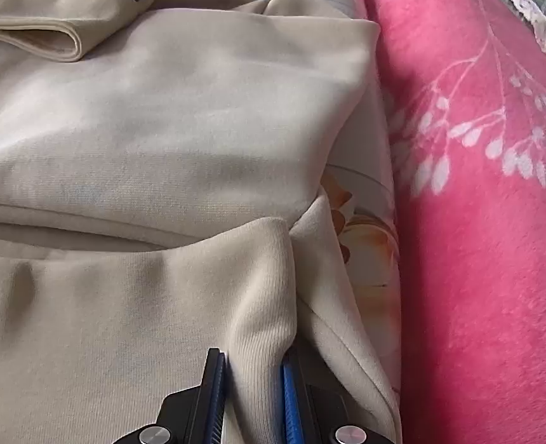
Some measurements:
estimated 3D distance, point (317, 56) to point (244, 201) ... 0.116m
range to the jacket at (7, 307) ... 0.112m
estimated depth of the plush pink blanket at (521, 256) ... 0.152m
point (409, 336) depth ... 0.158m
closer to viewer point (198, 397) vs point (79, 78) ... point (198, 397)
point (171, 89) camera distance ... 0.166m
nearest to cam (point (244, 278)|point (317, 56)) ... point (244, 278)
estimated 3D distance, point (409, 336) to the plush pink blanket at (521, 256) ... 0.064m
